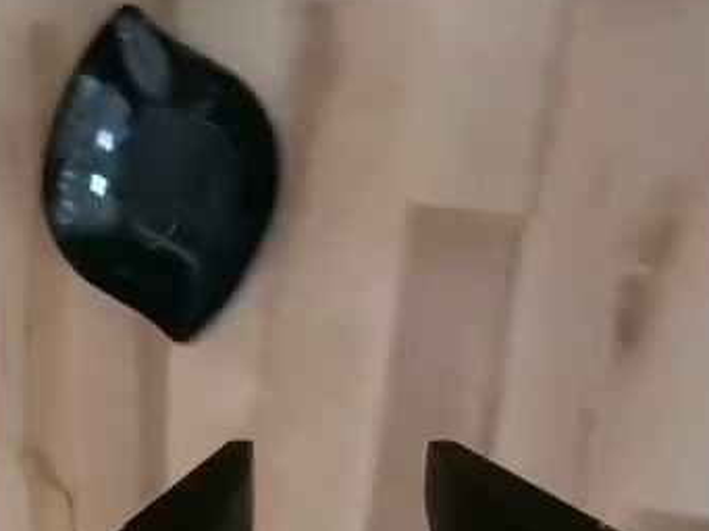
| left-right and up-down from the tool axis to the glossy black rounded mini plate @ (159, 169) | 5.3 cm to the left and 3.3 cm up |
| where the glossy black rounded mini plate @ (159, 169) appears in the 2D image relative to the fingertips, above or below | above |
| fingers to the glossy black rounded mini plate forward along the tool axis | 13.3 cm |
